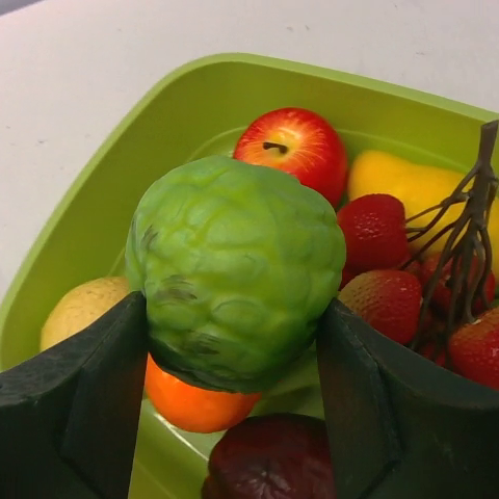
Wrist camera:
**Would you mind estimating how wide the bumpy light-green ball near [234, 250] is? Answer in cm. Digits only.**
6.3

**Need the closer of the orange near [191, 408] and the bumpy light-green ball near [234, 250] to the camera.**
bumpy light-green ball

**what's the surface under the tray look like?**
It's a plain, whitish flat surface with a few faint marks.

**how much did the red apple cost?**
Can't tell from the photo.

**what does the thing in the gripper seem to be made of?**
It looks like molded plastic or foam, like a fake fruit.

